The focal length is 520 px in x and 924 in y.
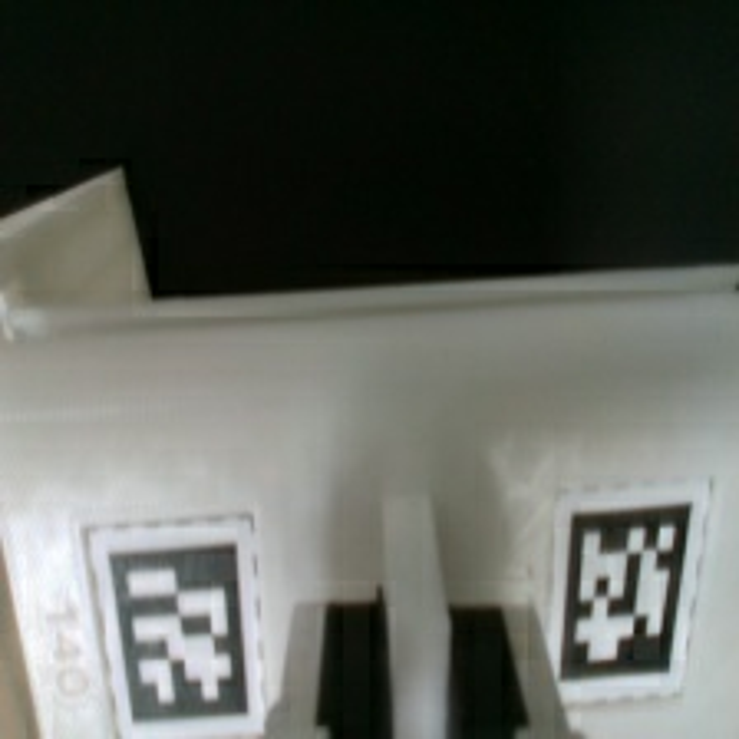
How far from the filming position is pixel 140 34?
0.12 m

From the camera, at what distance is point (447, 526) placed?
0.08 metres

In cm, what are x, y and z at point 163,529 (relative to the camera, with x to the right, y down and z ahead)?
(-3.2, 1.4, 7.9)

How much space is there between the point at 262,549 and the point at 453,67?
80 millimetres

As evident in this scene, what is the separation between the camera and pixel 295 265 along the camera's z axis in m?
0.13

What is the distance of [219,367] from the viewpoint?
7.4cm

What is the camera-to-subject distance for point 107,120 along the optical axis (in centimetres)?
12.4

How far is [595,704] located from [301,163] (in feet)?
0.30

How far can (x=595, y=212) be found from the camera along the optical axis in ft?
0.44

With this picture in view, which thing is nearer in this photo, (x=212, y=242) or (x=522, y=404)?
(x=522, y=404)

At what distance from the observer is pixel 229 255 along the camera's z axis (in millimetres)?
132

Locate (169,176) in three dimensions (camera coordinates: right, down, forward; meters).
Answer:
(-0.050, -0.026, 0.127)

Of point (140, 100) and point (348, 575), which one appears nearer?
point (348, 575)

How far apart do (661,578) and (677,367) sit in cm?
2.1

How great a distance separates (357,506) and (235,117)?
7.2 centimetres

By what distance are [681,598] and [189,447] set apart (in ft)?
0.26

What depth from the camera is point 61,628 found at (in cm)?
8.2

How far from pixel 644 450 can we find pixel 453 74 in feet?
0.23

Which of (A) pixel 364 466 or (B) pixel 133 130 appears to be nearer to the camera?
(A) pixel 364 466

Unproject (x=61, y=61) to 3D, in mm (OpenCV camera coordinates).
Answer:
(-73, -39, 121)

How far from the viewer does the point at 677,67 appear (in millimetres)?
127
